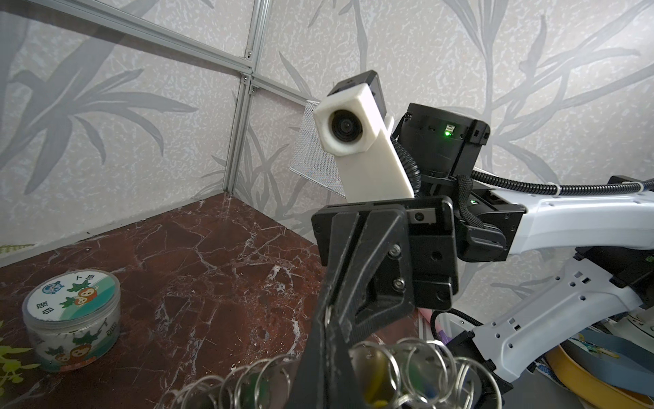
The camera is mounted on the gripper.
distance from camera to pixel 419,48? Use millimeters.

It's 562 mm away.

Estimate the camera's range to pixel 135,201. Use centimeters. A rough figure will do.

57 cm, roughly.

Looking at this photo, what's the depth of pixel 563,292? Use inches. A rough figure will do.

I'd say 13 in.

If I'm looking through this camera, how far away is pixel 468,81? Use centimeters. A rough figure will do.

Roughly 54 cm from the viewpoint.

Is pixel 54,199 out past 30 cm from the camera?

yep

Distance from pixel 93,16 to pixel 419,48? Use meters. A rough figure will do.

approx 0.63 m

